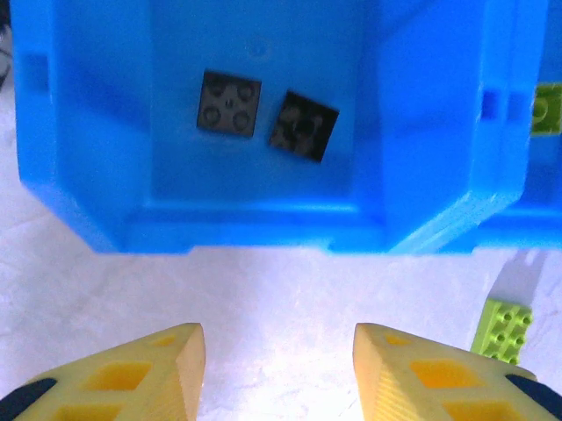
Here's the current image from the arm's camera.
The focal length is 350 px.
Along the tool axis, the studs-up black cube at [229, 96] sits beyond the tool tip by 13.0 cm.
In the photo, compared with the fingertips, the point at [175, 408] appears lower.
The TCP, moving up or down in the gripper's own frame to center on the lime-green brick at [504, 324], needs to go 10.9 cm down.
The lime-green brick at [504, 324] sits 24.7 cm from the camera.
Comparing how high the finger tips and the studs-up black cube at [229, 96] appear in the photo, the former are lower.
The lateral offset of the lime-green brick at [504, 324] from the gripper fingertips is 16.5 cm to the right.
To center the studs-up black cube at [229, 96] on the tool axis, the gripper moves 2.6 cm to the left and 4.6 cm up.
